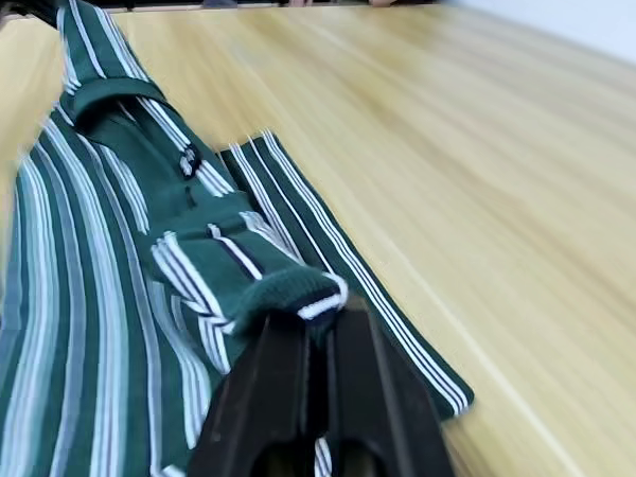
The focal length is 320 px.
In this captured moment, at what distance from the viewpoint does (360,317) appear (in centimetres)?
7.0

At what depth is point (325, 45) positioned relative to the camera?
0.567 m

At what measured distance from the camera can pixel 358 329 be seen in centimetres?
6.7

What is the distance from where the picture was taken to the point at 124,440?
0.440ft

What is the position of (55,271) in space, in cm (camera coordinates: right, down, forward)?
(-15.3, 2.0, 18.9)

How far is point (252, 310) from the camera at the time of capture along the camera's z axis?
0.071 metres

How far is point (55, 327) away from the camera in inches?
6.49

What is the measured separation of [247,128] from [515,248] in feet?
0.899

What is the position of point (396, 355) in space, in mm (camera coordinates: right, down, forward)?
(16, 24, 63)

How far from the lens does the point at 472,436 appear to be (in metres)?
0.146

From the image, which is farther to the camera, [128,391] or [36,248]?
[36,248]

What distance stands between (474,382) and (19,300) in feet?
0.838

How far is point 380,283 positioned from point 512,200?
15.7 cm

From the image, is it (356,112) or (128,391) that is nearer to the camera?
(128,391)

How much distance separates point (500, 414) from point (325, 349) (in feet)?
0.456

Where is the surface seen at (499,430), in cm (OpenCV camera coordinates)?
(8.8, 9.3, 14.8)

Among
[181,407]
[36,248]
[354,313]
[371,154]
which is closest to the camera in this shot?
[354,313]

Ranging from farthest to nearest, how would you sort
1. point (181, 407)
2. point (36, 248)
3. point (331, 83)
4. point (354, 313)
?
point (331, 83), point (36, 248), point (181, 407), point (354, 313)

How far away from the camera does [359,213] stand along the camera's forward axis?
25.6 cm

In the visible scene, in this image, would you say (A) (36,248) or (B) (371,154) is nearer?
(A) (36,248)

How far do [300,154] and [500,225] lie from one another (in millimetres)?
187

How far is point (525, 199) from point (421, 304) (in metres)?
0.159

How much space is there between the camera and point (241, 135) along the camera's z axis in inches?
13.28
